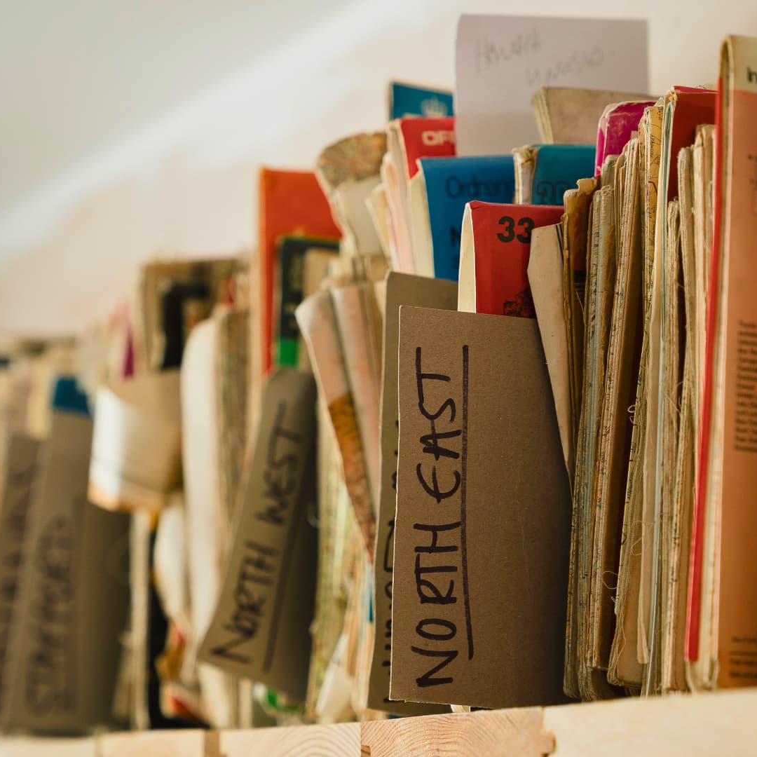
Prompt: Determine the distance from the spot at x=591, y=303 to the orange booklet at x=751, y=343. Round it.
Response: About 11 cm.

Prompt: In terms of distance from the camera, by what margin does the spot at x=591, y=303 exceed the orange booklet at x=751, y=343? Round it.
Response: About 10 cm.

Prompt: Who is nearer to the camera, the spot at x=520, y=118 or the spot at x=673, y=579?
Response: The spot at x=673, y=579.

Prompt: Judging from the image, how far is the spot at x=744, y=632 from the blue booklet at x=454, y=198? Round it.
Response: About 27 cm.

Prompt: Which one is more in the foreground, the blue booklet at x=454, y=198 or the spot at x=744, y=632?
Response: The spot at x=744, y=632.

